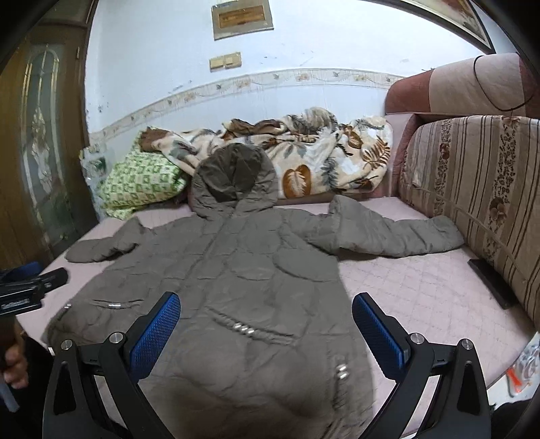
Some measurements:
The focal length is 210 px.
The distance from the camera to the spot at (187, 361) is 20cm.
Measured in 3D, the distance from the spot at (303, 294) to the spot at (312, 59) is 109cm.
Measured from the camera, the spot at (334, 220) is 41cm away.
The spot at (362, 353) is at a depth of 18cm.
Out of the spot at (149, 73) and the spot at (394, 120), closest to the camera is the spot at (394, 120).
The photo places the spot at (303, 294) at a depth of 28cm.
